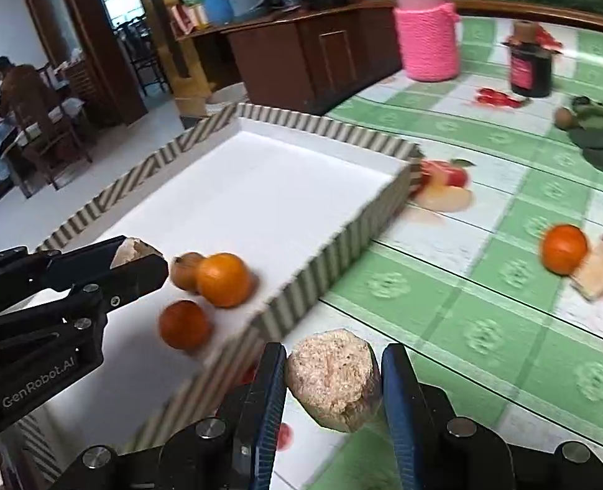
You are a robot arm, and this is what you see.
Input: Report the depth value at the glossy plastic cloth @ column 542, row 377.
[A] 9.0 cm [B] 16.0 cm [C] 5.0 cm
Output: B
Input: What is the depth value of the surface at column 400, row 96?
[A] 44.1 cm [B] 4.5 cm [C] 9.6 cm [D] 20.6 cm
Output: A
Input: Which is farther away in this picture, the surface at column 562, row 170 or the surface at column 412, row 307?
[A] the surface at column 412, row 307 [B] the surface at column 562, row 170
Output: B
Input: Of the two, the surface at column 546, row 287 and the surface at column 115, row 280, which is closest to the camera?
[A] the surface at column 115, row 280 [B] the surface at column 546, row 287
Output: A
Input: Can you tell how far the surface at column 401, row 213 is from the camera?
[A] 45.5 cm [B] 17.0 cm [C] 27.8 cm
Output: C
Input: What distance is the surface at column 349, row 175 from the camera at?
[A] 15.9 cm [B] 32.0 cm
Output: B
